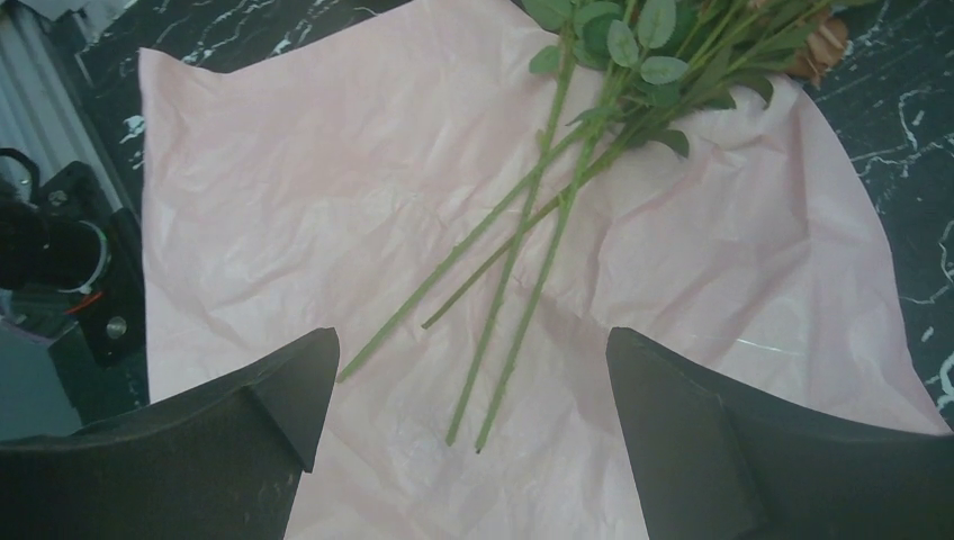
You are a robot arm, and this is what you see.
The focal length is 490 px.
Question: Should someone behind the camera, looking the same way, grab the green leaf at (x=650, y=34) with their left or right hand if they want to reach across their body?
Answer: left

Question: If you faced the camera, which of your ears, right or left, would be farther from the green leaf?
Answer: right

